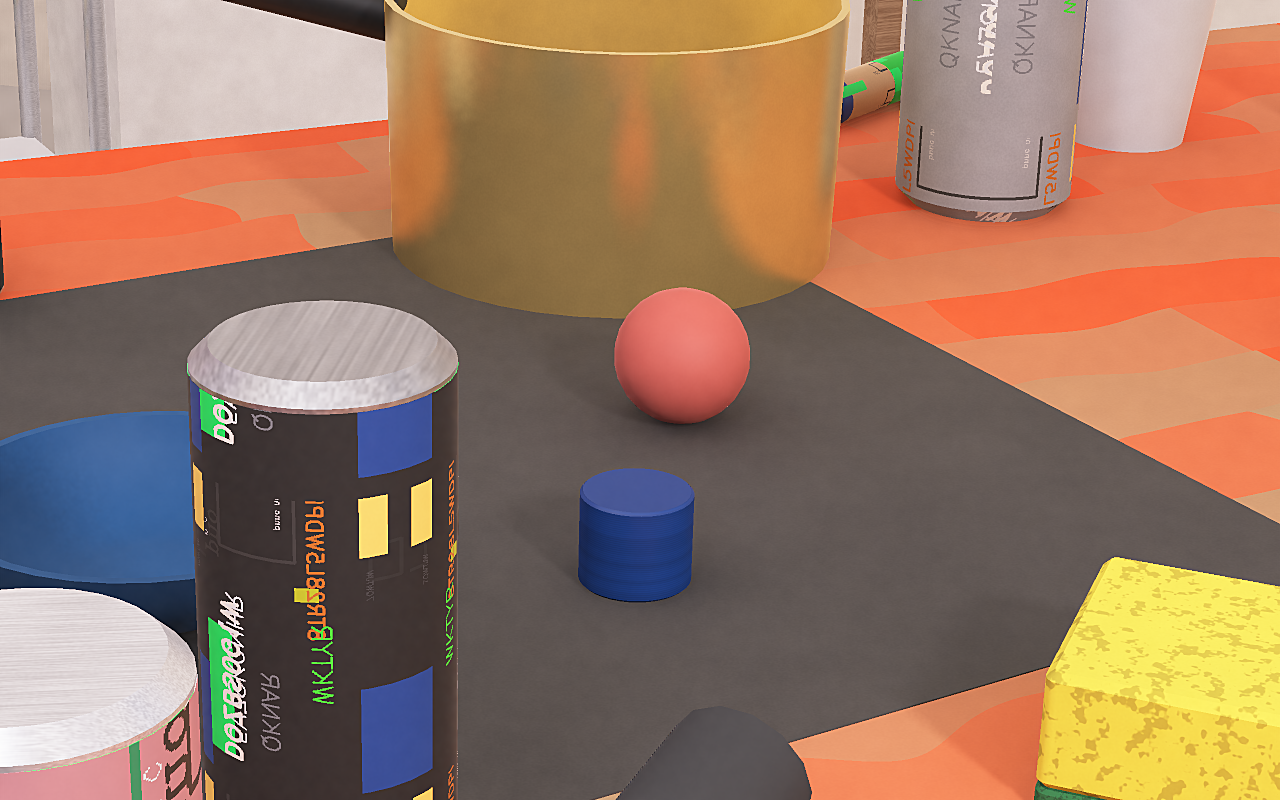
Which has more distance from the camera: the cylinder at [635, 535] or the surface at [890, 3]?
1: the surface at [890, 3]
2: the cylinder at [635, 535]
1
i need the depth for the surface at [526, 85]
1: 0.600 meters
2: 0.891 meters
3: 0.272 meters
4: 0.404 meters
2
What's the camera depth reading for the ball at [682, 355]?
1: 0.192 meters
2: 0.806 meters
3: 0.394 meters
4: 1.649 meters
2
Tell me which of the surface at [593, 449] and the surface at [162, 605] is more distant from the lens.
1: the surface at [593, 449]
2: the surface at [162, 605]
1
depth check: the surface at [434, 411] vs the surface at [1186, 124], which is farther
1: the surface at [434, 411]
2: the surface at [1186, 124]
2
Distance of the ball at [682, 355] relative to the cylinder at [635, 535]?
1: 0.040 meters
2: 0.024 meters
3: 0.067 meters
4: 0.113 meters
4
